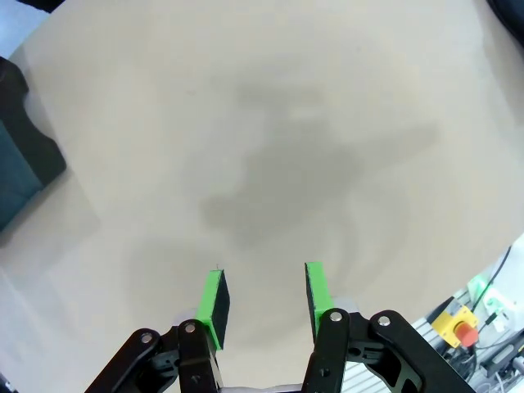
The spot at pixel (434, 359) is 23.7cm above the tabletop.
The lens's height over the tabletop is 29.9cm.
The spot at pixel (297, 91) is 0.0cm above the tabletop.
